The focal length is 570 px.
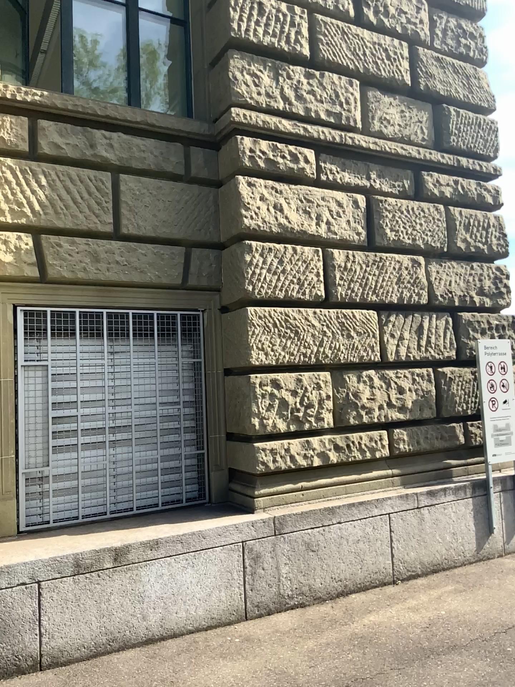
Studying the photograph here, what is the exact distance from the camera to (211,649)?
3.43 m

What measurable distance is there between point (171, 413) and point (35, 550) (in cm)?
143

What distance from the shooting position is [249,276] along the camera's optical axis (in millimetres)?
4320

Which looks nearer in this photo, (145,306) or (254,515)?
(254,515)

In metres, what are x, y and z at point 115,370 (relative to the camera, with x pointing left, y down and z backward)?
(1.06, 0.26, -4.31)

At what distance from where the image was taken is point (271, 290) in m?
4.40

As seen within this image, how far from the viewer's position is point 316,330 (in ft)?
15.0

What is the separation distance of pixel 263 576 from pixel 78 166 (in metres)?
3.16

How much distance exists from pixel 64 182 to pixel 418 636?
378cm

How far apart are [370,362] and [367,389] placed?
23 centimetres

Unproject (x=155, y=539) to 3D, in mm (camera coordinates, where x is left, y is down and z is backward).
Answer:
(635, 1281, -3607)

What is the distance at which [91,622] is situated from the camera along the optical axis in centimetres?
335

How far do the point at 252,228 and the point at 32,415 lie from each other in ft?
6.82

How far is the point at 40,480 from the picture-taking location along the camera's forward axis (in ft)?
13.0

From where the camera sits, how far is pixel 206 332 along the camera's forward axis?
178 inches

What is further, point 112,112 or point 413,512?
point 413,512

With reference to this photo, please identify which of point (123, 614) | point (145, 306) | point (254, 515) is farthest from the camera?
point (145, 306)

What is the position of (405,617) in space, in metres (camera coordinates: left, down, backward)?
(-0.98, 1.86, -3.79)

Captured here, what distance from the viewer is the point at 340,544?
168 inches

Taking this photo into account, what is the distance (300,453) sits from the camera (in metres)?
4.36

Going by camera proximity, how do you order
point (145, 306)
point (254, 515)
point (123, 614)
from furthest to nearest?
point (145, 306), point (254, 515), point (123, 614)

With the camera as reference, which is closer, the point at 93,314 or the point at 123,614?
the point at 123,614

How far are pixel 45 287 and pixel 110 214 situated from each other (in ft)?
2.33
